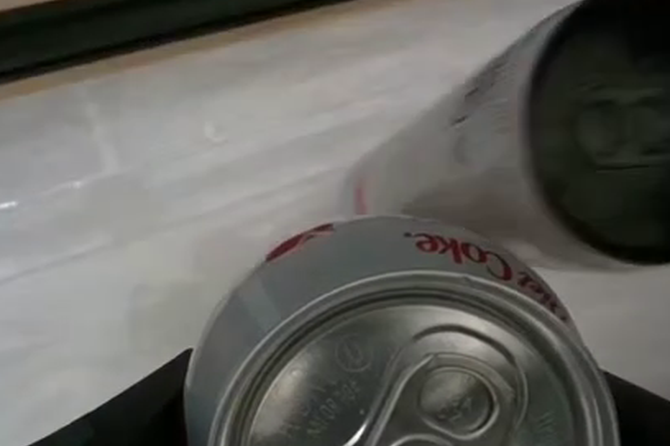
the silver Diet Coke can at (398, 414) z-depth: 2.8 inches.
